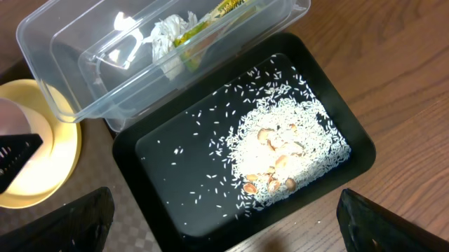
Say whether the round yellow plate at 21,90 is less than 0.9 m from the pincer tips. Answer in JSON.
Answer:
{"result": true}
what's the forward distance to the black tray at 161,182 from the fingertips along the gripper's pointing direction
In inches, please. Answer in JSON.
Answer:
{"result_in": 7.1}
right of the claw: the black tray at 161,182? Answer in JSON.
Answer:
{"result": false}
